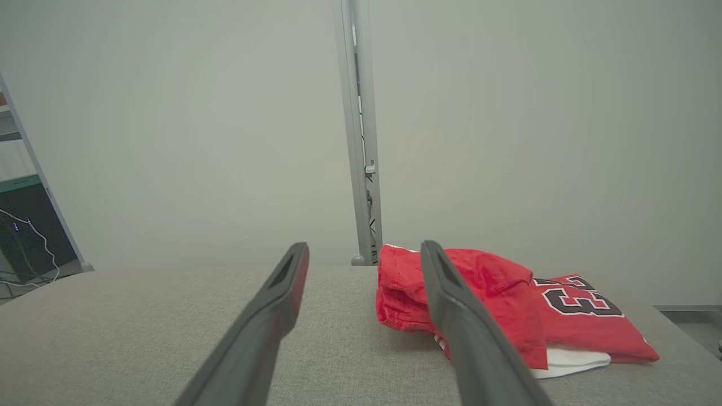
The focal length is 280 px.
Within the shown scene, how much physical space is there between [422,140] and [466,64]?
18.6 centimetres

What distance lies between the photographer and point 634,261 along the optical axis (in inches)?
26.22

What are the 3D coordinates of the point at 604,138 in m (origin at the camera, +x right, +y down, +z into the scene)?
(0.537, -0.188, 0.597)

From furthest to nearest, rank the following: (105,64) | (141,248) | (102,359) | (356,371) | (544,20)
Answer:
1. (141,248)
2. (105,64)
3. (544,20)
4. (102,359)
5. (356,371)

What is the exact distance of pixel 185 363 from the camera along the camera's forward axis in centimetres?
30.6

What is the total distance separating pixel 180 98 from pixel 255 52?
0.236 m

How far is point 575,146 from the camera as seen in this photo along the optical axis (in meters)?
0.613

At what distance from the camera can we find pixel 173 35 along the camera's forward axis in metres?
0.659

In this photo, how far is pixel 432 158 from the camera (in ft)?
2.237

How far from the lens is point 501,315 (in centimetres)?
26.7

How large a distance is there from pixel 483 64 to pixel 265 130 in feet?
1.756

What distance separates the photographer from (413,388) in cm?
23.8

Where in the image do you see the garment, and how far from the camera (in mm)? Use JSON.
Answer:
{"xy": [507, 298], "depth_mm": 279}

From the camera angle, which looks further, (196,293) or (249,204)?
(249,204)

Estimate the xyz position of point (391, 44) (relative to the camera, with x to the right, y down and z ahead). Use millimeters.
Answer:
(68, -408, 627)

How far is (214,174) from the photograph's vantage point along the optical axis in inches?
30.05

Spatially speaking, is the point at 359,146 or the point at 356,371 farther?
the point at 359,146

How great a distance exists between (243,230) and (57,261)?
1.021m
